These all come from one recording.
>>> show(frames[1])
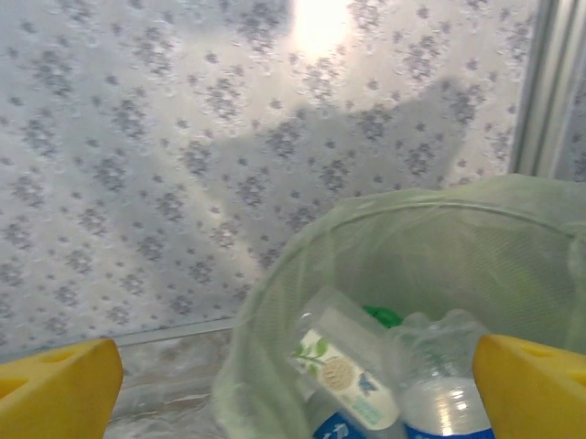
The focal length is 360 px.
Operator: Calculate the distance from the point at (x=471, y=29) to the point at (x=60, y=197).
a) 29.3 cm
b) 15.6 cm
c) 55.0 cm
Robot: c
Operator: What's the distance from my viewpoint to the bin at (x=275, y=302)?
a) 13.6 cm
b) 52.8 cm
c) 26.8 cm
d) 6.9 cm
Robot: c
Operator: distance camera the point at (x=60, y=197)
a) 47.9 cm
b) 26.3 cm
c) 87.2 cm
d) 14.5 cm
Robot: a
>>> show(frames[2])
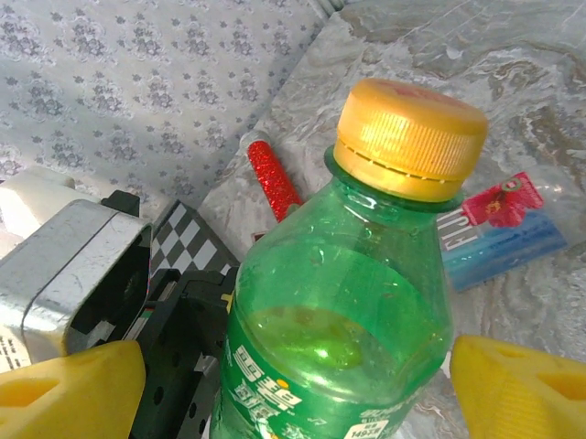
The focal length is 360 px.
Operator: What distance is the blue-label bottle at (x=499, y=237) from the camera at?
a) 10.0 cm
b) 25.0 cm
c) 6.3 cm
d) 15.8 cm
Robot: b
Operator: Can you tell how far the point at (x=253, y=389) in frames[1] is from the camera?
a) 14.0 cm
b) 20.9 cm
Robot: b
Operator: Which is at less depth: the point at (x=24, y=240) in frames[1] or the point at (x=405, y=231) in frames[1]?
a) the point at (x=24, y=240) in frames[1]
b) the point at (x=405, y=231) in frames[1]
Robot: b
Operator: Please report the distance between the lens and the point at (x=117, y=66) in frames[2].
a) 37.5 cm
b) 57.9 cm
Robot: b
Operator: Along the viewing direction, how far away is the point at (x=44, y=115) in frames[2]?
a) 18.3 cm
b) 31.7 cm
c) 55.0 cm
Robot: c
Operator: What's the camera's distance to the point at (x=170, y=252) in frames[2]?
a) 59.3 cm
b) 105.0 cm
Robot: a
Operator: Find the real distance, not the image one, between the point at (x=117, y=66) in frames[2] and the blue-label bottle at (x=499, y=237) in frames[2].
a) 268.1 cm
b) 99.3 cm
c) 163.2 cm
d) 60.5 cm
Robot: d
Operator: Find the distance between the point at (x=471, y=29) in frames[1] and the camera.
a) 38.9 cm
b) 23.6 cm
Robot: a
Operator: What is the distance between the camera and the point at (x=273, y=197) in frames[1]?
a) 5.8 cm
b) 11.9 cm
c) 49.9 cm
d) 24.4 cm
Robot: c
